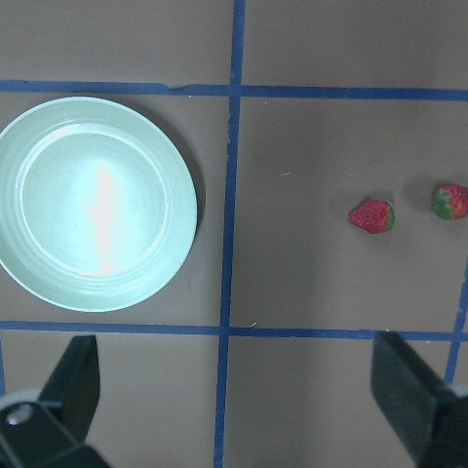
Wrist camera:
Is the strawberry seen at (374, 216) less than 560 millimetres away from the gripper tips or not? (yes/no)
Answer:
yes
